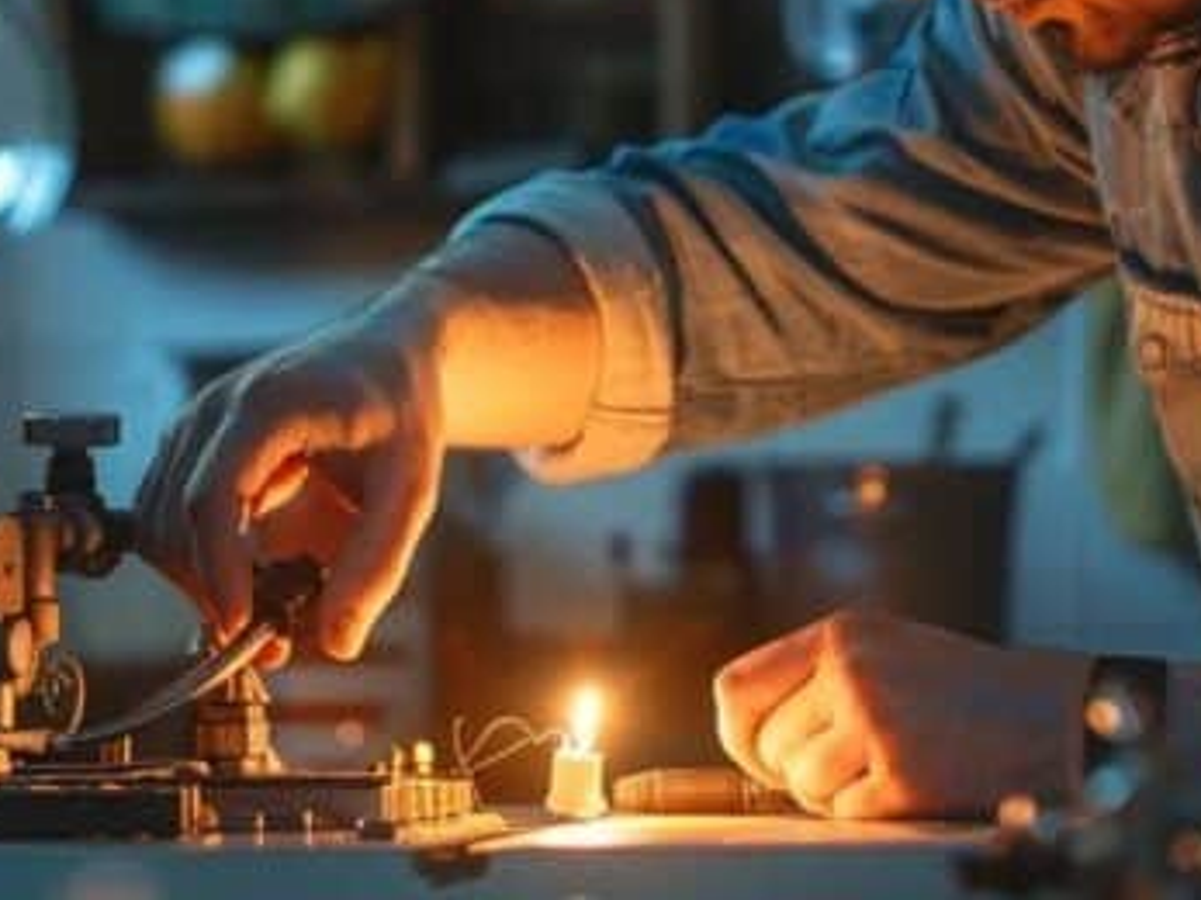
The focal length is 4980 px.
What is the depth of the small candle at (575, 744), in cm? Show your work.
Edge pixels: (578, 685), (578, 821)
Physical size ≈ 5.7 cm
Size in the image = 821 - 685 = 136 px
Distance = focal length × physical size / size in the image = 4980 × 5.7 / 136 = 208.7 cm
